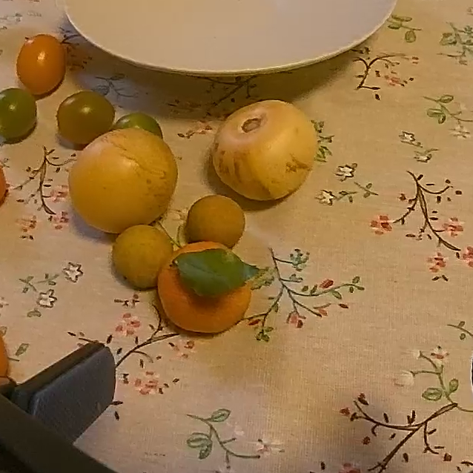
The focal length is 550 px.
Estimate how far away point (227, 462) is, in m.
0.194
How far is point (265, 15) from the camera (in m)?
0.346
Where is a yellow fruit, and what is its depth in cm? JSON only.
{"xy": [122, 179], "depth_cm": 22.7}
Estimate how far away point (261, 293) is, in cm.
23.7
